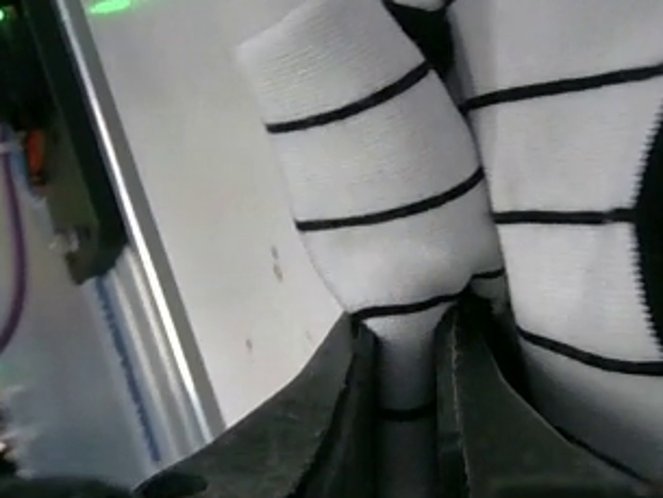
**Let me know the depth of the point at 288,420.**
9.3 centimeters

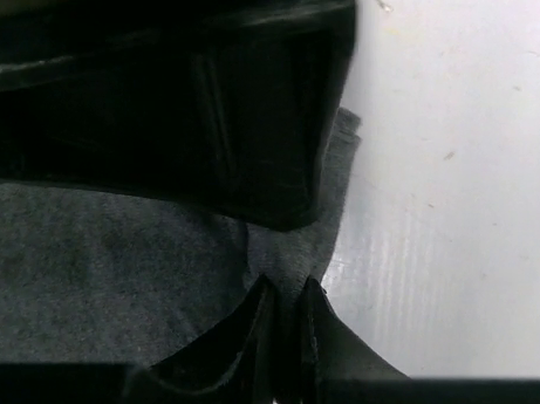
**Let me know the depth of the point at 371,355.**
8.4 centimeters

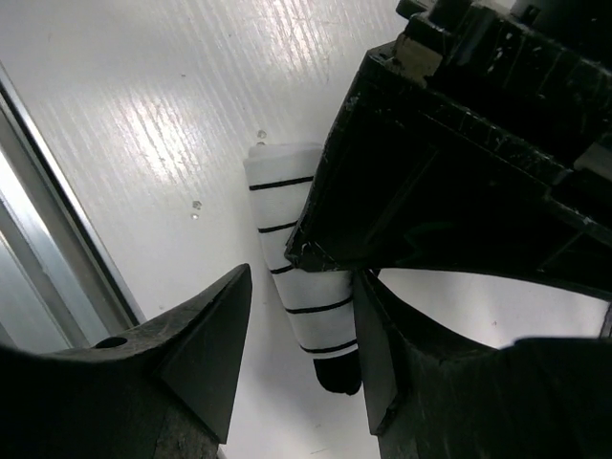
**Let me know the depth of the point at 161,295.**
17.3 centimeters

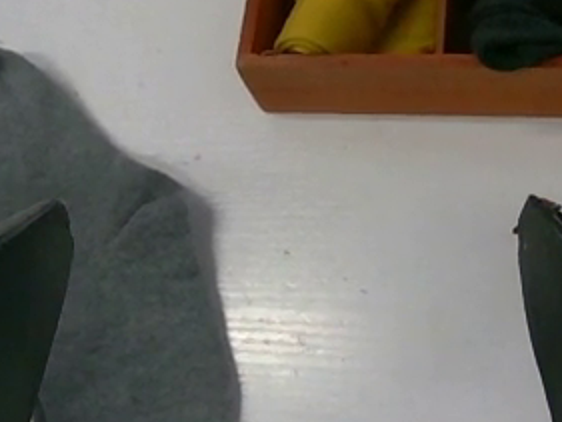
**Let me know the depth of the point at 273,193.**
37.0 centimeters

